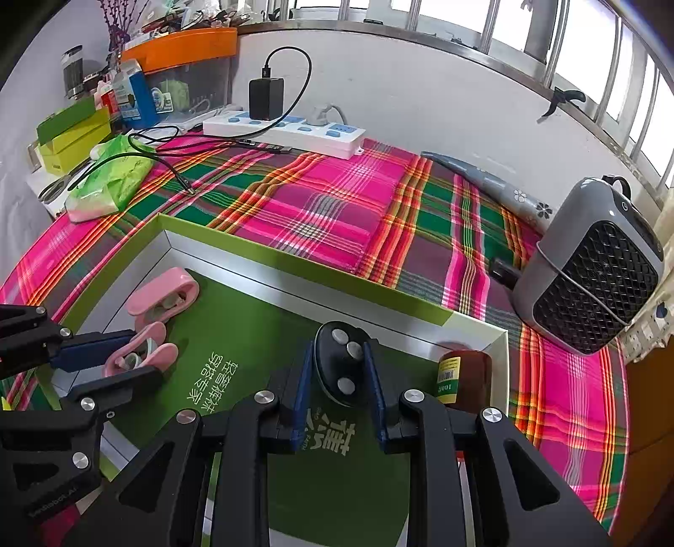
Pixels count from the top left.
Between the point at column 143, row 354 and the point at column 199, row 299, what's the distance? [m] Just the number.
0.052
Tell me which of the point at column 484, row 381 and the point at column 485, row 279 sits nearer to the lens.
point at column 484, row 381
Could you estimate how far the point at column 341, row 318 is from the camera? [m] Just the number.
0.153
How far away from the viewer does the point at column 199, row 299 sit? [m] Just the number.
0.149
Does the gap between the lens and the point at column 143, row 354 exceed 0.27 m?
No.
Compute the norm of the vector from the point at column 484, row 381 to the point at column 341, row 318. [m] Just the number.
0.089
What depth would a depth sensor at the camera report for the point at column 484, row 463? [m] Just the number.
0.051
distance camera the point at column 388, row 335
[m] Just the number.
0.149
